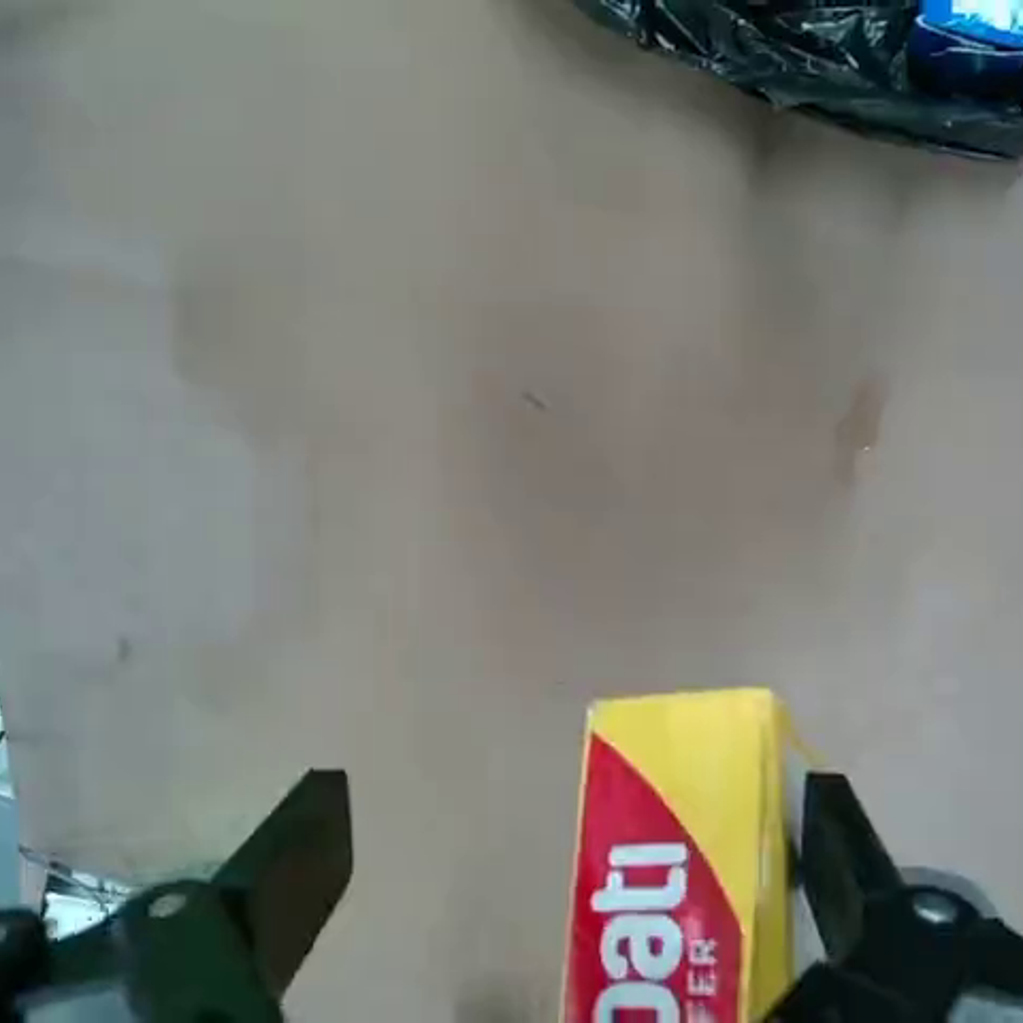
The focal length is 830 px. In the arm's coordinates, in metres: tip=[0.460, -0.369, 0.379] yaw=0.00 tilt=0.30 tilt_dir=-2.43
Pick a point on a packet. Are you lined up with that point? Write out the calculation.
Packet: at (674, 853)
Where the gripper would land: (762, 413)
Error right in the image ≈ 0.021 m, after correcting for the viewing angle (in raw pixels, the point is left of the landing spot)
Error up in the image ≈ 0.004 m
Image right, in the arm's axes = (cos(yaw), sin(yaw)) = (cos(0.00), sin(0.00)) = (1.000, 0.000)
Image up, in the arm's axes = (-sin(yaw), cos(yaw)) = (0.000, 1.000)
Move = error right · image right + error up · image up = 0.021 · (1.000, 0.000) + 0.004 · (0.000, 1.000) = (0.021, 0.004) m
Target = tip + move = (0.460, -0.369) + (0.021, 0.004) = (0.481, -0.365) m
Length of the move = √(0.021² + 0.004²) = 0.021 m
Lined up (within 0.02 m)? 0.021 ≥ 0.02, so no
